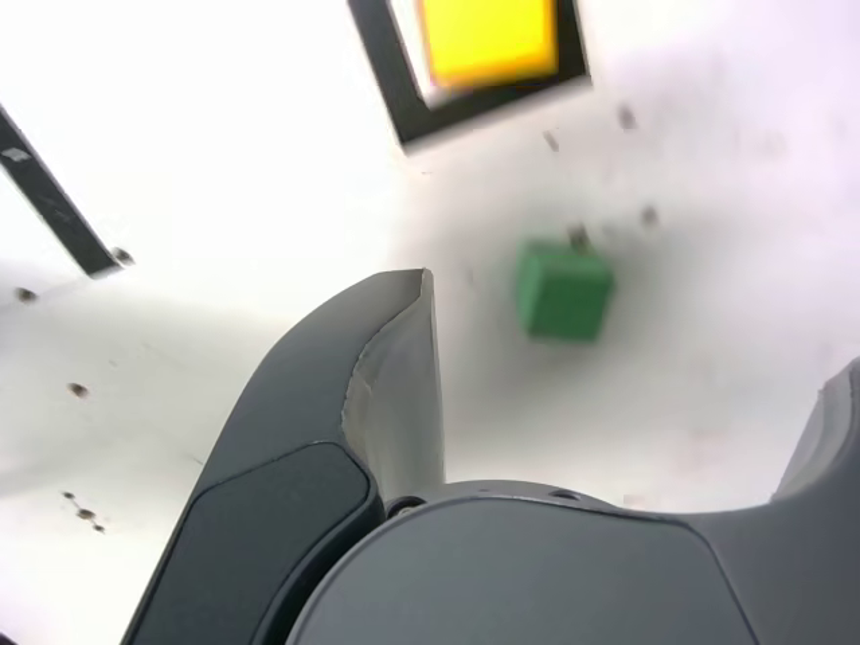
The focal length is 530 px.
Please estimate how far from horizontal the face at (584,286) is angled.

8 degrees.

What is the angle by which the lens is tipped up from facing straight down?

30 degrees.

